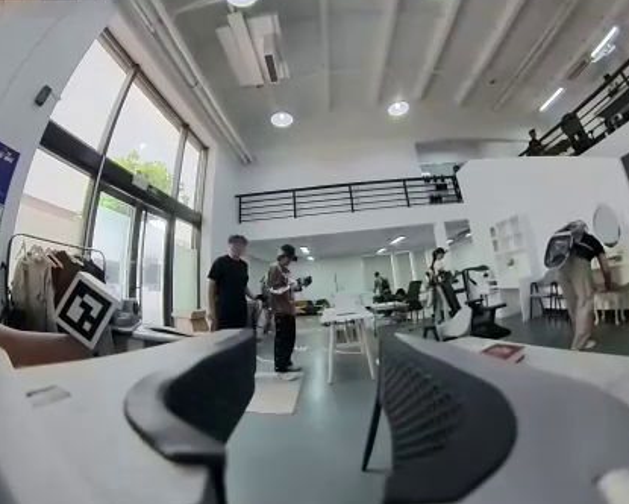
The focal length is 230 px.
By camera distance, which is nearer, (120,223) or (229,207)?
(120,223)

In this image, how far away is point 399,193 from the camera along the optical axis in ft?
19.950

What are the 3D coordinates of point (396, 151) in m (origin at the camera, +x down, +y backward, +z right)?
(-3.058, -6.352, 2.551)

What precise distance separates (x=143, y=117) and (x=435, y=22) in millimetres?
6962

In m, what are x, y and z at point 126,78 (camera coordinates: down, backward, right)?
(-2.689, -2.376, -3.071)

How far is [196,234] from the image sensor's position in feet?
16.070

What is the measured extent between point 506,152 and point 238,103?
32.318 ft

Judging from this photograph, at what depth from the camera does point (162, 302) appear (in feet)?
11.874

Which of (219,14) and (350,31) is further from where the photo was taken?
(350,31)

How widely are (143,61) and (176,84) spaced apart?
2.610 ft

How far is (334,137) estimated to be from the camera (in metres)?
6.492

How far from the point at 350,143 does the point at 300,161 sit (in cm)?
165.9

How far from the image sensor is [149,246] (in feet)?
10.955

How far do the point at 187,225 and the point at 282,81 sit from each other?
4.502 metres

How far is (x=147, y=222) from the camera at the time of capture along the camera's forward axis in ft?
10.779

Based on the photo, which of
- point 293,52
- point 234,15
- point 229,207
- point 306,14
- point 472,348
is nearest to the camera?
point 472,348

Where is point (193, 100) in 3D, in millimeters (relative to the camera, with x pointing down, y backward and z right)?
(-3087, -3781, -2564)

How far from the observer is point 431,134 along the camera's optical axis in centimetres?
631.3

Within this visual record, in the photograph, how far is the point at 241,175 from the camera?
6.604m

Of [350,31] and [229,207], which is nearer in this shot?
[350,31]

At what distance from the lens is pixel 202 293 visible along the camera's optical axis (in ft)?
15.709

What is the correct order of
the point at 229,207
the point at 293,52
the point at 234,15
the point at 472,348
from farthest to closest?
the point at 229,207 → the point at 293,52 → the point at 234,15 → the point at 472,348

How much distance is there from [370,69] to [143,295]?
7369 mm
